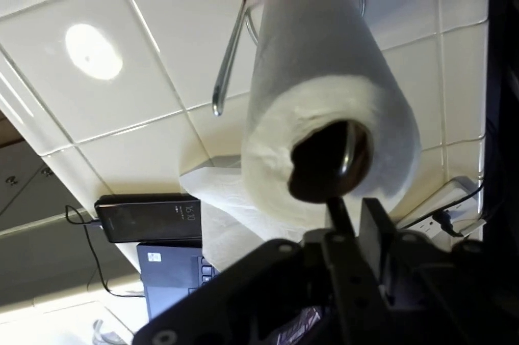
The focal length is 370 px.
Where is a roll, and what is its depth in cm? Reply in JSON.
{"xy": [326, 93], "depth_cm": 15.1}
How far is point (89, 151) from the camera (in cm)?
48.4
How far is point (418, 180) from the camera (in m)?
0.54
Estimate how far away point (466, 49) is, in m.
0.42
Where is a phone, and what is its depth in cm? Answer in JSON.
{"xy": [151, 217], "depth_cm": 54.2}
